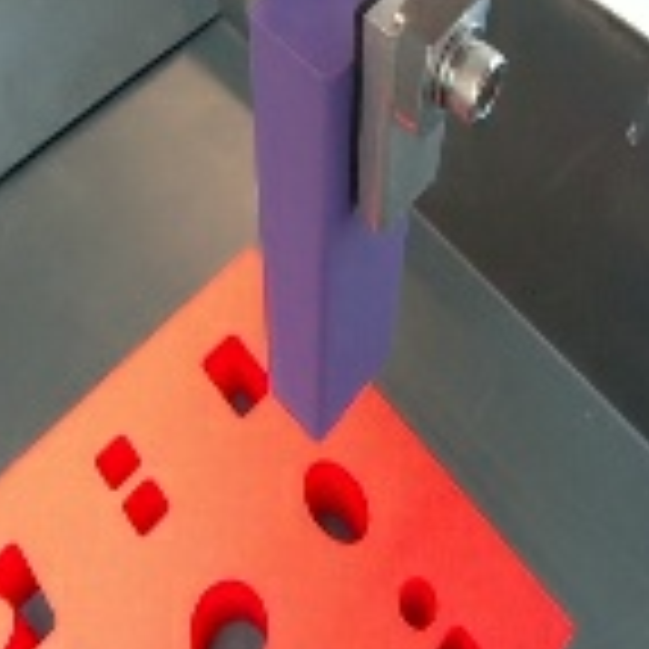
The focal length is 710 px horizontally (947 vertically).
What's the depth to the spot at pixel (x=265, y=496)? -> roughly 13.9 inches
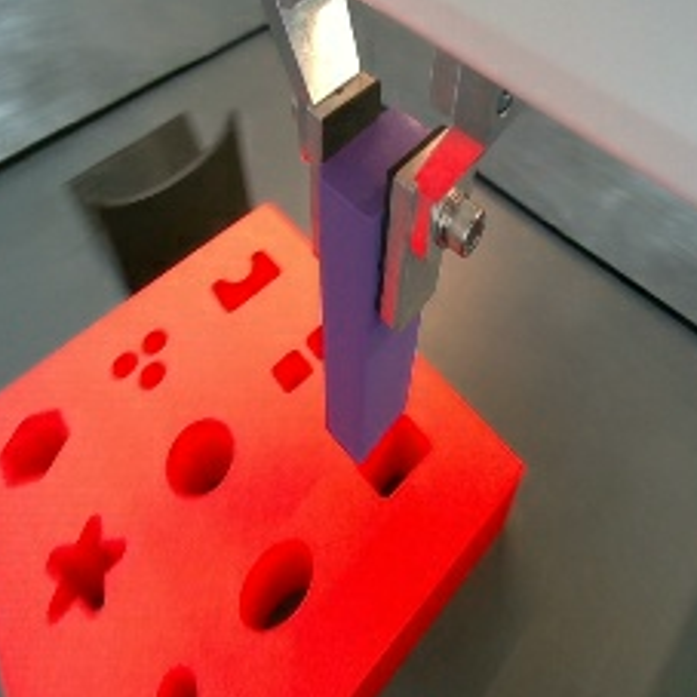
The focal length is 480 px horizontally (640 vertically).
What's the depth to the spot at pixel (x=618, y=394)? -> roughly 12.5 inches
